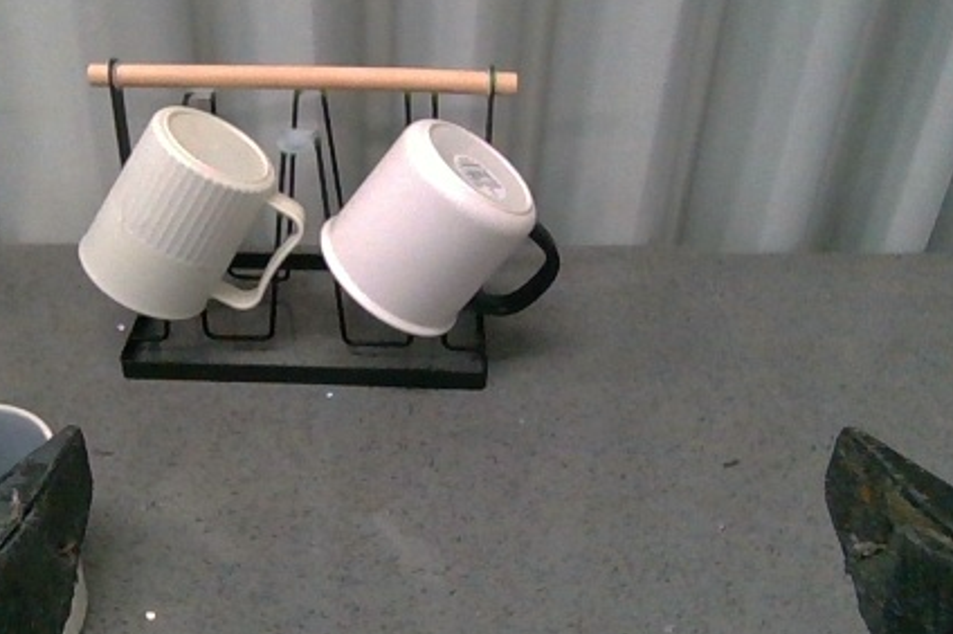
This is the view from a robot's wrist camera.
> Quick one: lateral offset from the jaws to the cup near column 189, row 194? Tell me briefly.
Should be 10.2 cm to the left.
> Would the cup near column 189, row 194 remain out ahead of the end effector after it moves 60 cm forward? True or false?
False.
